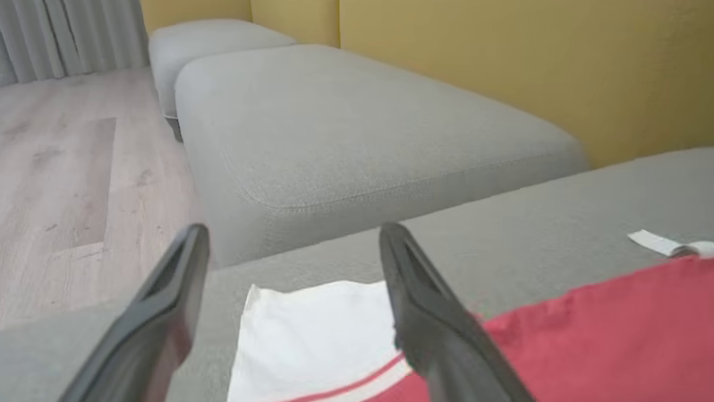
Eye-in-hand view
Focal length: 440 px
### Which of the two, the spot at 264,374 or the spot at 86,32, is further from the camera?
Between the spot at 264,374 and the spot at 86,32, the greater distance from the camera belongs to the spot at 86,32.

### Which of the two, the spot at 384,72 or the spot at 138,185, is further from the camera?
Between the spot at 384,72 and the spot at 138,185, the greater distance from the camera belongs to the spot at 138,185.

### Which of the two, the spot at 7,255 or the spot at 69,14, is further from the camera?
Between the spot at 7,255 and the spot at 69,14, the greater distance from the camera belongs to the spot at 69,14.

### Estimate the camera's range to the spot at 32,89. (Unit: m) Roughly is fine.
From the viewpoint of this photo, the spot at 32,89 is 2.5 metres away.

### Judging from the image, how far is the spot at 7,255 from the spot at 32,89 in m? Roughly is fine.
The spot at 32,89 lies at a distance from the spot at 7,255 of about 2.2 metres.

